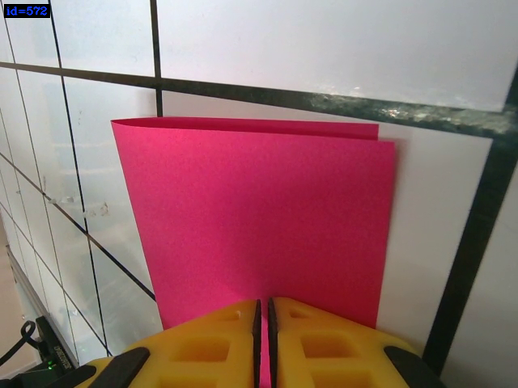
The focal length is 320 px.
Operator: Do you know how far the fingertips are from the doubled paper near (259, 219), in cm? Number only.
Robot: 3
